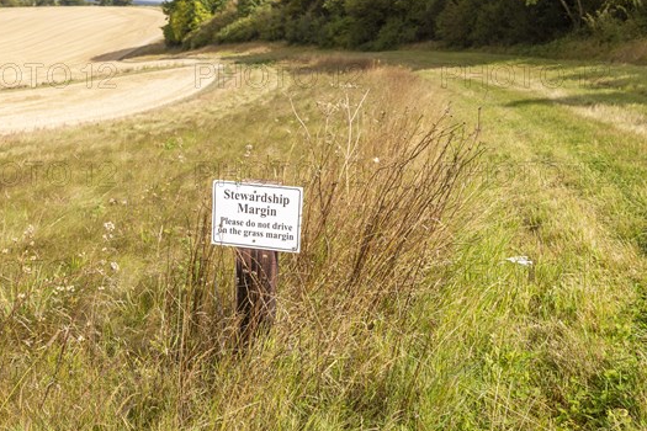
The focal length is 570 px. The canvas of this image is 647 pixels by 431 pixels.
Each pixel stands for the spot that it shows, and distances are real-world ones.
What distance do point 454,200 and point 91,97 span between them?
2033cm

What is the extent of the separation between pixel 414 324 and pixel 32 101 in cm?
2112

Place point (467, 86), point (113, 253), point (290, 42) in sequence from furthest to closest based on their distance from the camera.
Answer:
point (290, 42) > point (467, 86) > point (113, 253)

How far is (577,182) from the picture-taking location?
623 cm

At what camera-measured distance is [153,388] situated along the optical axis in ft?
8.38

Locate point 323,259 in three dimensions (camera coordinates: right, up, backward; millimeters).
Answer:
(0, -257, -3356)

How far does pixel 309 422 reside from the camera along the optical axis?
99.5 inches

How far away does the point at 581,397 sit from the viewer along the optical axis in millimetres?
2819

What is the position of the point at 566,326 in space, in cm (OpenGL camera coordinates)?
(140, -64, -331)

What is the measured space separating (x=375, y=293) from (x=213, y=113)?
41.6 ft

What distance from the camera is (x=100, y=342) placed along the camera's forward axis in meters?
3.17

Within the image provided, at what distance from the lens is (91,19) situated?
7592 cm

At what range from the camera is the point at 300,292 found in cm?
316

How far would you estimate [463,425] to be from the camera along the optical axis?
263 centimetres

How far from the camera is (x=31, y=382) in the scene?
274cm

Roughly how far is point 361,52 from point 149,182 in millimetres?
35476

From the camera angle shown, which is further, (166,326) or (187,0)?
(187,0)

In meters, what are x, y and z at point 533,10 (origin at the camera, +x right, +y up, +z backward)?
(10.76, 10.55, -29.35)

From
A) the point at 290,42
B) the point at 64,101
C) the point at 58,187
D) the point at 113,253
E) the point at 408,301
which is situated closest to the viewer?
the point at 408,301

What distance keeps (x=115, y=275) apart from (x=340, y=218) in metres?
1.88

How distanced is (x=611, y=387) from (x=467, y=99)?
11660 millimetres

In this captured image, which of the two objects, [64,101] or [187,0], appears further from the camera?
[187,0]

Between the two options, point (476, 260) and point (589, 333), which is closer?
point (589, 333)
